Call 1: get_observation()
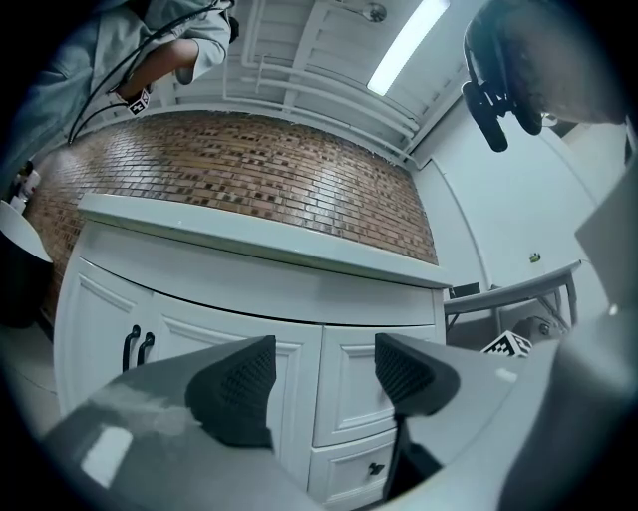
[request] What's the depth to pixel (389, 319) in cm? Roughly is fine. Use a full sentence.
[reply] The range from the camera to pixel (389, 319) is 27 centimetres.
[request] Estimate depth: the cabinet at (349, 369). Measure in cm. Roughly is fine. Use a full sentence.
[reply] The distance from the camera to the cabinet at (349, 369) is 22 centimetres.
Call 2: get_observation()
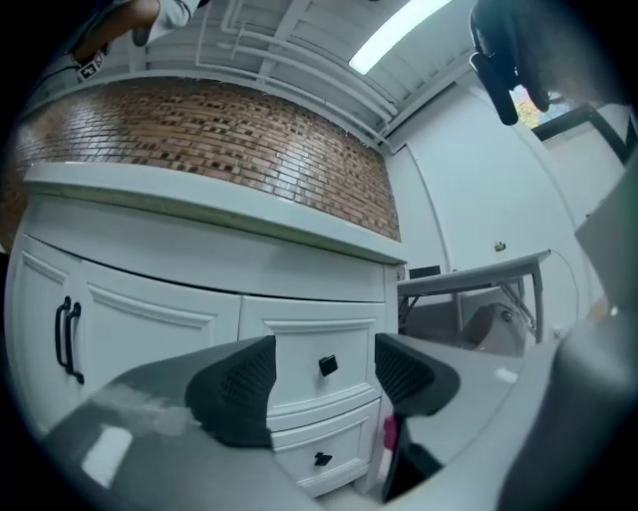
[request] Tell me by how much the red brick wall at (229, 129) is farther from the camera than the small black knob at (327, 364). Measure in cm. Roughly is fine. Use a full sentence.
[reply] With the small black knob at (327, 364) set to zero depth, the red brick wall at (229, 129) sits at 52 centimetres.
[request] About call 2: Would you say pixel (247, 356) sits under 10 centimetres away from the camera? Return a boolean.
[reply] True
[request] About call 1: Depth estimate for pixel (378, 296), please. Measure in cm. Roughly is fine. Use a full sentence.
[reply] The camera is separated from pixel (378, 296) by 28 centimetres.
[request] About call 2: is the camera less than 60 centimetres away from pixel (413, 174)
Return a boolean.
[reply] False
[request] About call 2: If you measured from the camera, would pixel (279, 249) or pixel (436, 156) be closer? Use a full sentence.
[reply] Looking at pixel (279, 249) and pixel (436, 156), what sits nearer the lens is pixel (279, 249).
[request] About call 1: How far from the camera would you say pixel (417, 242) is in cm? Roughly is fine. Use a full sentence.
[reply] The range from the camera to pixel (417, 242) is 113 centimetres.
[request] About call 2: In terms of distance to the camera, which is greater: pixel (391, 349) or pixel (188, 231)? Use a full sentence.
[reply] Between pixel (391, 349) and pixel (188, 231), the more distant from the lens is pixel (188, 231).
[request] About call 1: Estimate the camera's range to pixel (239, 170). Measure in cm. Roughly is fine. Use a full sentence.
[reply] The camera sees pixel (239, 170) at a depth of 87 centimetres.
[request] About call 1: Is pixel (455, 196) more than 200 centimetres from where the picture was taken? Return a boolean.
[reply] False
